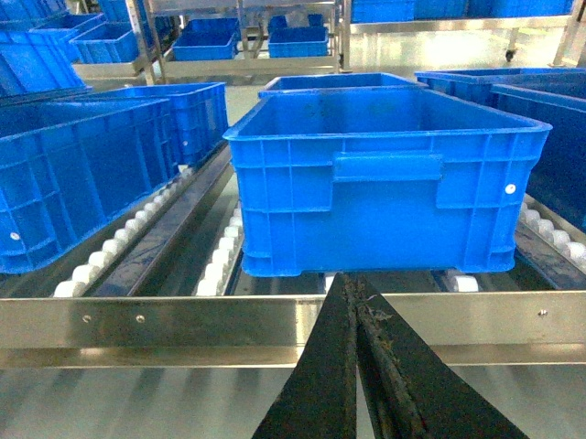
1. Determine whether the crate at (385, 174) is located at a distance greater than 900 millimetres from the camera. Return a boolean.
False
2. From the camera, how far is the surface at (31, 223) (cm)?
About 44.6 centimetres
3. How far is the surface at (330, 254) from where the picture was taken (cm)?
About 41.0 centimetres
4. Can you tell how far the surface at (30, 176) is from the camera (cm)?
About 43.7 centimetres
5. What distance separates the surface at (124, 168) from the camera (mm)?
About 615 millimetres
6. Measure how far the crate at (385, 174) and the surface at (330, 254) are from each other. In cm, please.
About 11.2 centimetres
